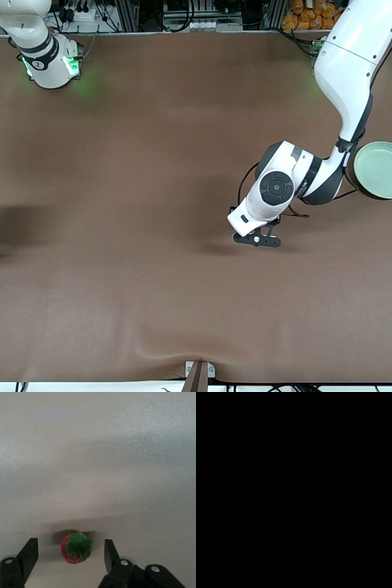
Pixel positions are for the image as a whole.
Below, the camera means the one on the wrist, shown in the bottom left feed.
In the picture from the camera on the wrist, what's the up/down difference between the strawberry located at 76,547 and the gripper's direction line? up: 0.9 cm
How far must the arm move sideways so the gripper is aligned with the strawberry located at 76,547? right: 0.7 cm
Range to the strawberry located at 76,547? 15.4 cm
